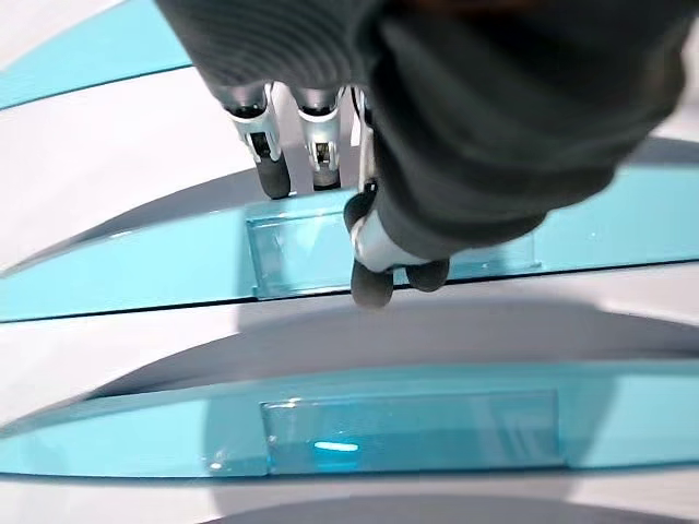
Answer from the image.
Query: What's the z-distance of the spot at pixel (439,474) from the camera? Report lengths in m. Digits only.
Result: 0.091
